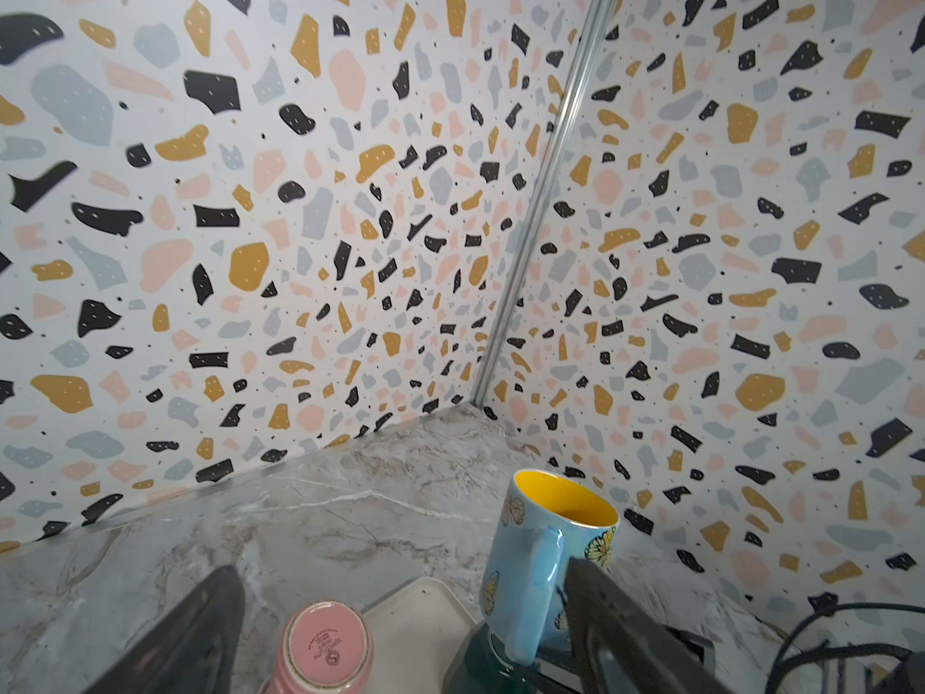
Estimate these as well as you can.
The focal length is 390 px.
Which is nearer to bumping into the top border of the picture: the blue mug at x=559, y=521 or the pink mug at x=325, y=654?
the blue mug
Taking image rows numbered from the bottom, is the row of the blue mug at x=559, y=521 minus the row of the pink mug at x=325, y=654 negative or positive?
positive
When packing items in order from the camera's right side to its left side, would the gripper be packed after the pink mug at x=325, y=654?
no
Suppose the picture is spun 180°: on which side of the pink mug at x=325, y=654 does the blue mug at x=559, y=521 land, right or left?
left
